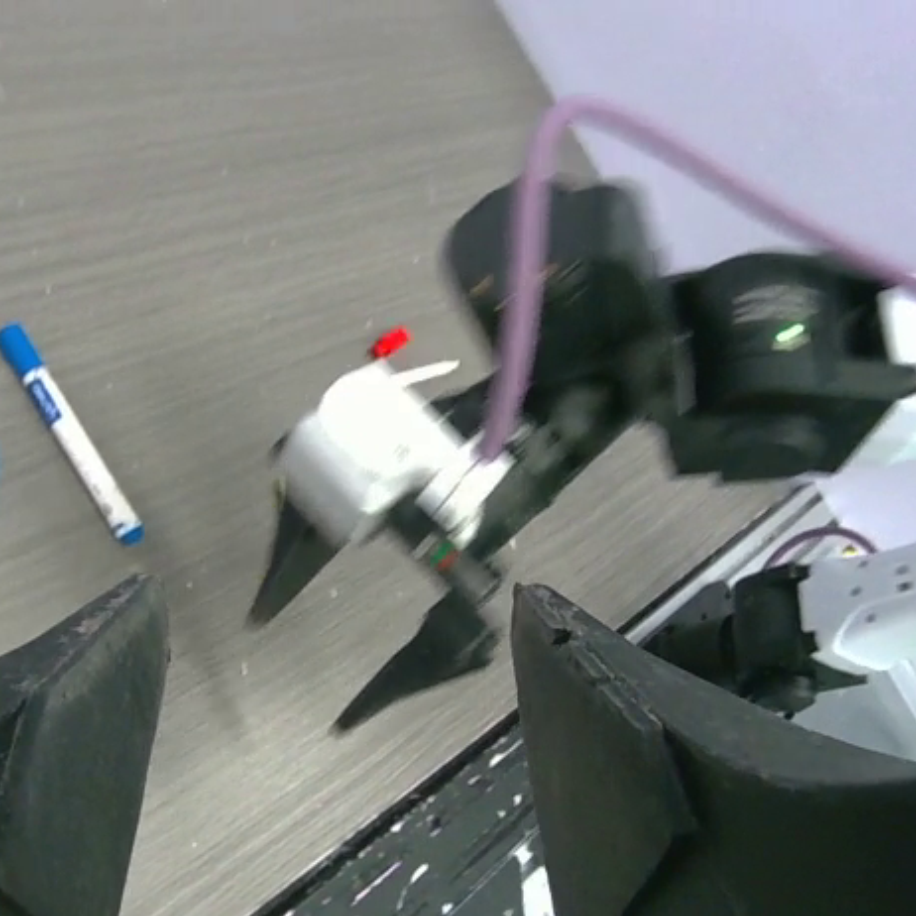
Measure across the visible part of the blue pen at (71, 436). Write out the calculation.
Physical span ≈ 14.4 cm
Endpoints: (3, 327), (136, 541)
Span in the image = √((136 − 3)² + (541 − 327)²) = 252 px
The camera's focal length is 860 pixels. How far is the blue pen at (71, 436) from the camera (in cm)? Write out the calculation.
Depth = focal length × physical span / span in the image = 860 × 14.4 / 252 = 49.1 cm
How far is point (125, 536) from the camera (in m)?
0.483
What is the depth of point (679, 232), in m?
0.843
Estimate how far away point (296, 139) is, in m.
0.670
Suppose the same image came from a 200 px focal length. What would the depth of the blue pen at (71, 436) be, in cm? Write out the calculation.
Depth = focal length × physical span / span in the image = 200 × 14.4 / 252 = 11.4 cm
